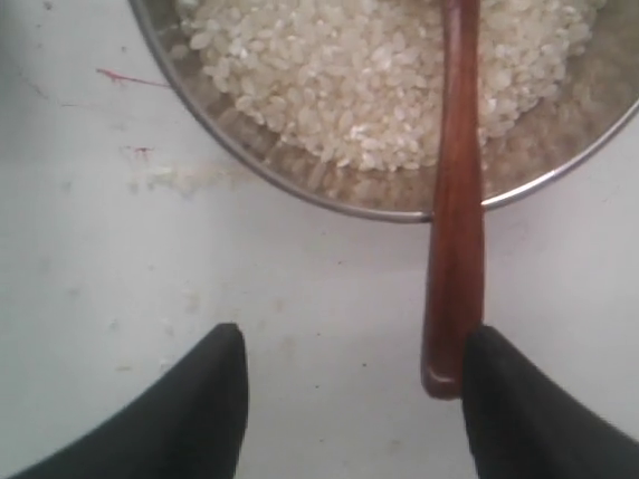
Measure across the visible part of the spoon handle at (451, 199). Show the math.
Physical size: about 1.2 cm
Edges: (434, 198), (482, 201)
Size in the image = sqrt((482 - 434)^2 + (201 - 198)^2) = 48 px
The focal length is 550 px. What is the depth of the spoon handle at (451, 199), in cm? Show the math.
Distance = focal length * physical size / size in the image = 550 * 1.2 / 48 = 13.8 cm
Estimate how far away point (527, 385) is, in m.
0.092
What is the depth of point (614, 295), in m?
0.252
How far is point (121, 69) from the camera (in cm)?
18.8
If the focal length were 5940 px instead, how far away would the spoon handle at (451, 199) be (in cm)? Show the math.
Distance = focal length * physical size / size in the image = 5940 * 1.2 / 48 = 148.5 cm
